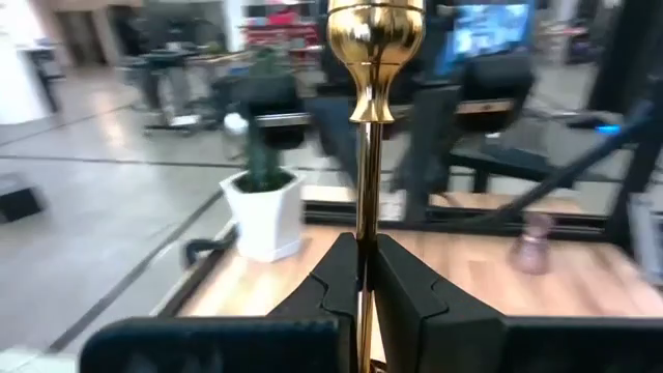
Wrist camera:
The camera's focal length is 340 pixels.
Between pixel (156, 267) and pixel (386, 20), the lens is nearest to pixel (386, 20).
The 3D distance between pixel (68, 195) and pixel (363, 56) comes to 346 cm.
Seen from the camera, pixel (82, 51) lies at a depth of 512 cm.
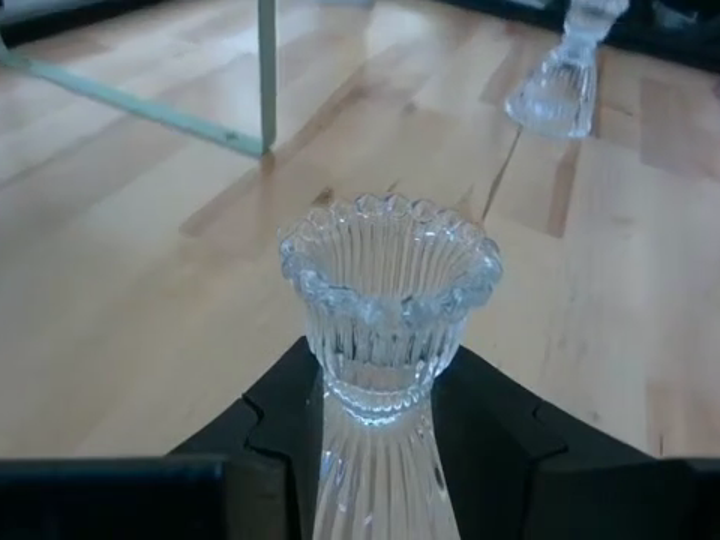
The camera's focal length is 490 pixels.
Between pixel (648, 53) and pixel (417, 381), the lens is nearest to pixel (417, 381).
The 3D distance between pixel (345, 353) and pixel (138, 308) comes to 14 cm.
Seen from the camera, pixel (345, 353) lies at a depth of 9 cm.
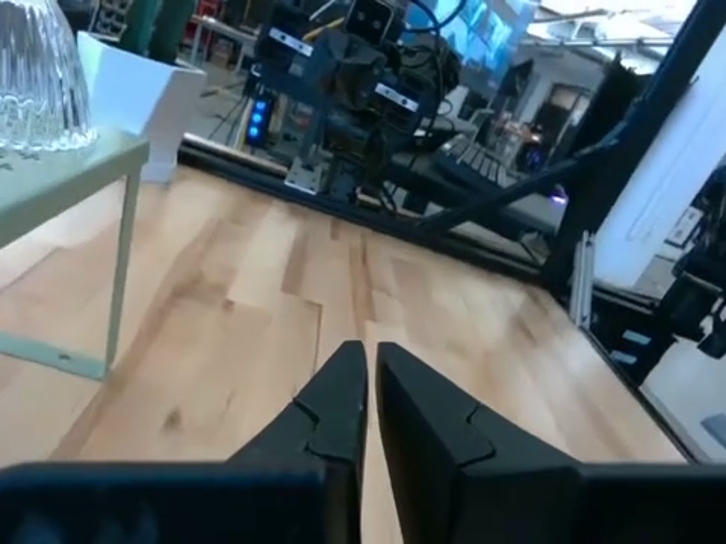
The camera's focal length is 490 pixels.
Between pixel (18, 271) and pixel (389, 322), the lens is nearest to pixel (18, 271).
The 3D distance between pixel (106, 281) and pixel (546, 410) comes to 38 cm.
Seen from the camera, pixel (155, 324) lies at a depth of 33 cm.
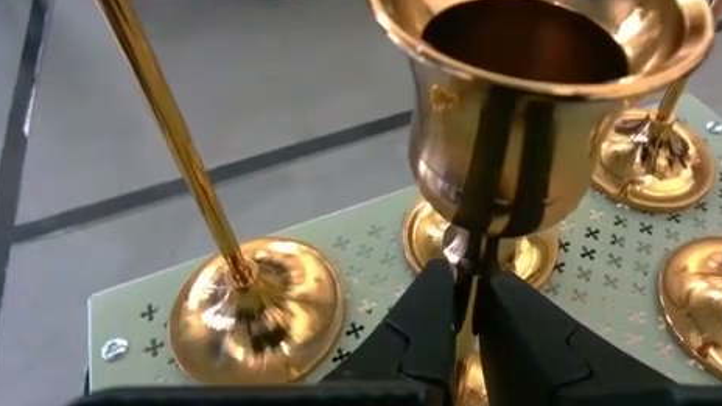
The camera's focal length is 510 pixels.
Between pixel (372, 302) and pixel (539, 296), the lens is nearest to pixel (539, 296).
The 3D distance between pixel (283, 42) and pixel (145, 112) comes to 61 cm.
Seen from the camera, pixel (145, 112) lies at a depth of 193 cm.
